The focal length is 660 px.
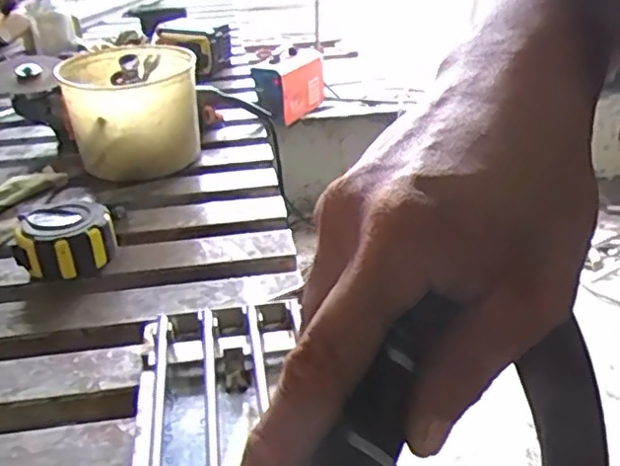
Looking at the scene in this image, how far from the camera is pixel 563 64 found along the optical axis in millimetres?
248

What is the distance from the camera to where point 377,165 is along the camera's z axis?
0.724ft

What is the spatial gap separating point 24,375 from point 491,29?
388 millimetres

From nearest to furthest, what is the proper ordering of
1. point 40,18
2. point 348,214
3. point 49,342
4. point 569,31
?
point 348,214, point 569,31, point 49,342, point 40,18

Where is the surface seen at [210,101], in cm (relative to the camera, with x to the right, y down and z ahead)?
(-13.1, -17.3, 87.3)

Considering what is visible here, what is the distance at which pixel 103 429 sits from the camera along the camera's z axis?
421 millimetres

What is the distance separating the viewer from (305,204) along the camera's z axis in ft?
7.94

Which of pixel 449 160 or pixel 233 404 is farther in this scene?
pixel 233 404

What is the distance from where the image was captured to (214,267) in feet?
1.94

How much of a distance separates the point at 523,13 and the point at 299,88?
2.12m

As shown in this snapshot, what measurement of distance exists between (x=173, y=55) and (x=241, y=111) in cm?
13.8

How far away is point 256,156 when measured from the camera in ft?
2.68

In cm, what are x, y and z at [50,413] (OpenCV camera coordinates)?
(-17.6, 12.2, 45.1)

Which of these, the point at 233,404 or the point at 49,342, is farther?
the point at 49,342

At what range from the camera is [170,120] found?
0.73 meters

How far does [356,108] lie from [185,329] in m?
1.96

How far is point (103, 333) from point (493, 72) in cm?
38.6

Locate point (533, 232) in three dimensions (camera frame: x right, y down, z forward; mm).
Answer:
(69, 0, 205)

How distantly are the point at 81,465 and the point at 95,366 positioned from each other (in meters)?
0.09

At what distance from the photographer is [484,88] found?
0.24 m

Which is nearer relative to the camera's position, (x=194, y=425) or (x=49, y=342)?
(x=194, y=425)

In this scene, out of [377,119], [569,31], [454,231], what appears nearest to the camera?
[454,231]

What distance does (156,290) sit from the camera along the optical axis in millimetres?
555
